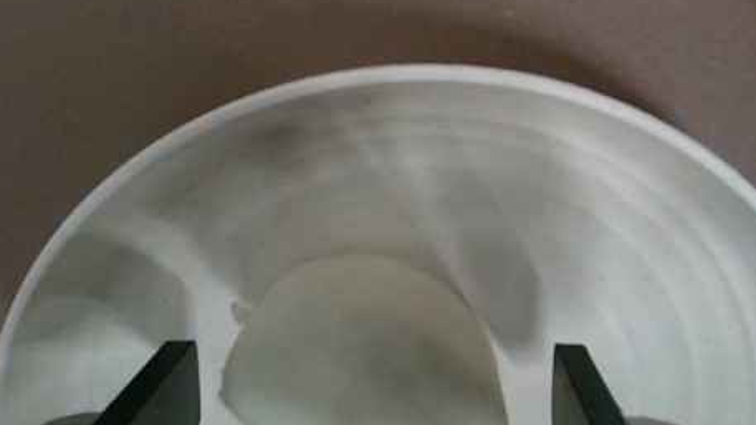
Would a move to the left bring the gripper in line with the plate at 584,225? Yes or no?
No.
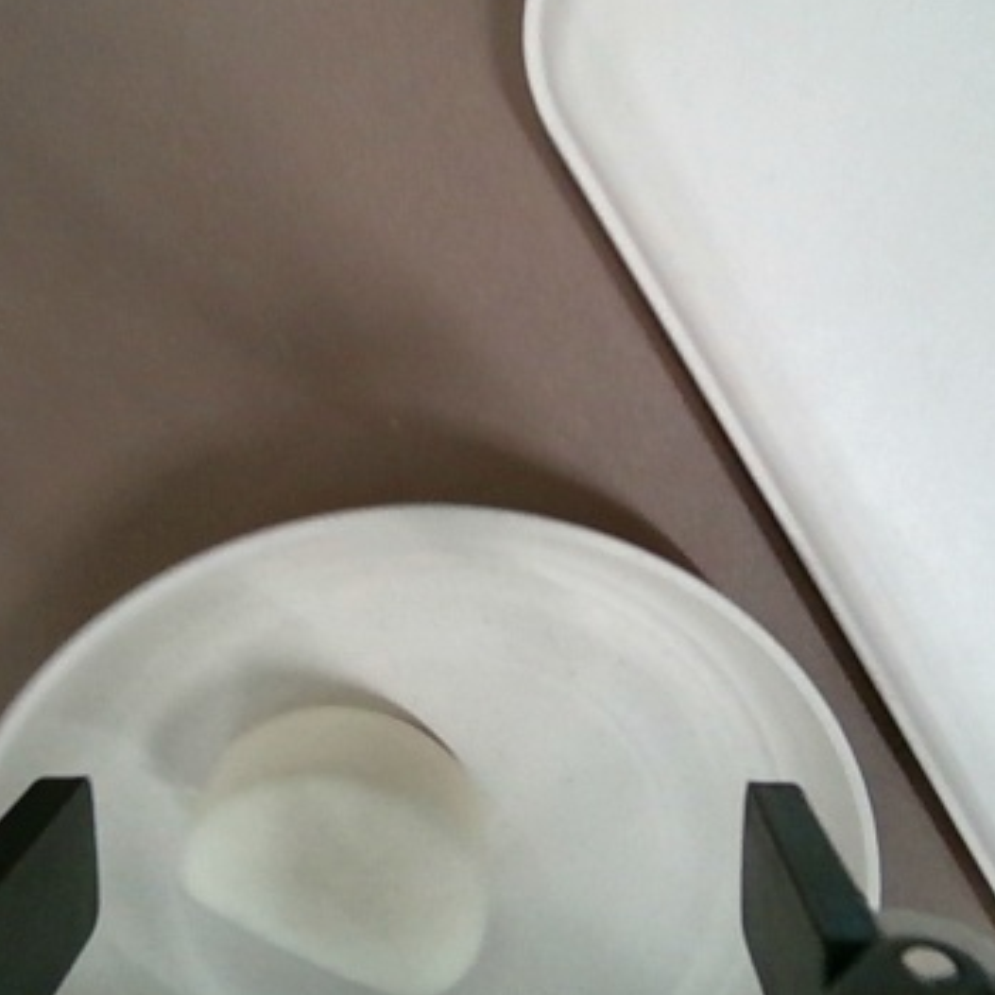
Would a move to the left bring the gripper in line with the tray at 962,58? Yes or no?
No.
